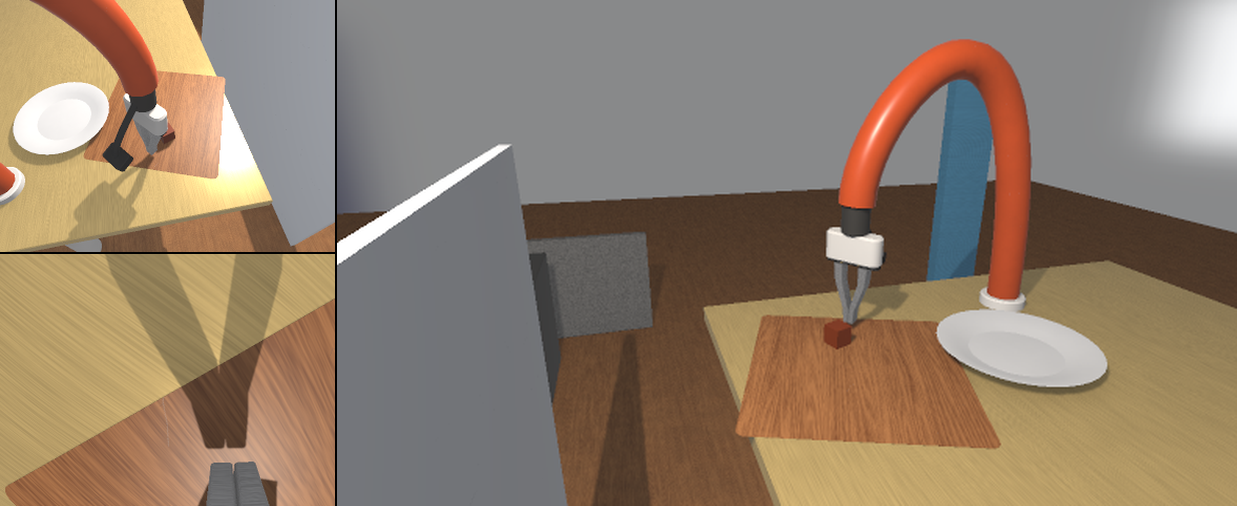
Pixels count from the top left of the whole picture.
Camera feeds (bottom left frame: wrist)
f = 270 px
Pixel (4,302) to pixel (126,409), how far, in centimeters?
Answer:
7.8 cm
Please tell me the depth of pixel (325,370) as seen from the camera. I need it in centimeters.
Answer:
10.3 cm
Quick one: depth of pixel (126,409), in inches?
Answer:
4.9 in
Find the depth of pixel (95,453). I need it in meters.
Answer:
0.139 m
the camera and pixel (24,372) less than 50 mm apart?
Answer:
no
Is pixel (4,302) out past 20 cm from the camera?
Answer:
no
